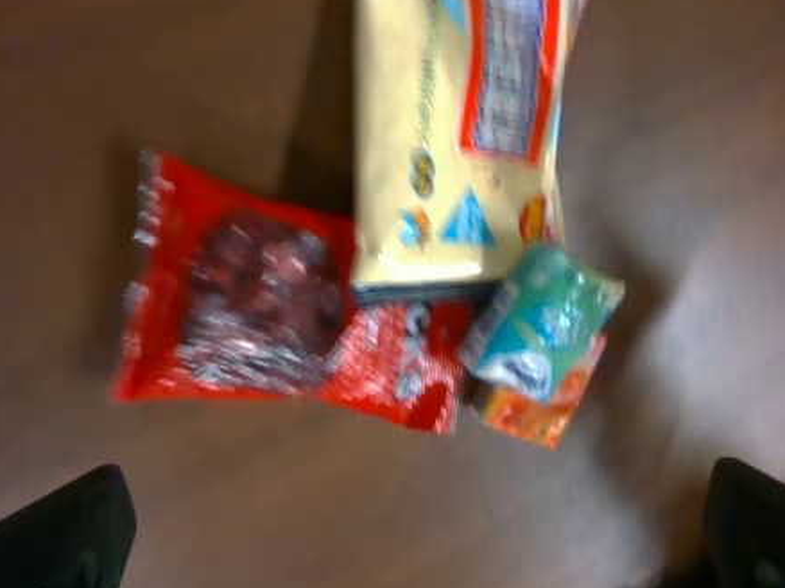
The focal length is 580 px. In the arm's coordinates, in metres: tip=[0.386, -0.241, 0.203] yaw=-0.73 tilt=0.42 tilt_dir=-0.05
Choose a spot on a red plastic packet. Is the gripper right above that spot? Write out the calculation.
Red plastic packet: pixel (239, 298)
Spot straight below the gripper: (288, 284)
Offset right in the picture ~ -0.022 m
Offset up in the picture ~ -0.005 m
Picture right, in the arm's axes = (cos(yaw), sin(yaw)) = (cos(-0.73), sin(-0.73)) = (0.745, -0.667)
Picture up, in the arm's axes = (-sin(yaw), cos(yaw)) = (0.667, 0.745)
Move = offset right * picture right + offset up * picture up = -0.022 * (0.745, -0.667) + (-0.005) * (0.667, 0.745) = (-0.020, 0.011) m
Goal = tip + move = (0.386, -0.241) + (-0.020, 0.011) = (0.366, -0.230) m
Distance to move = sqrt((-0.020)**2 + 0.011**2) = 0.023 m
Lined up (within 0.02 m)? 0.023 >= 0.02, so no
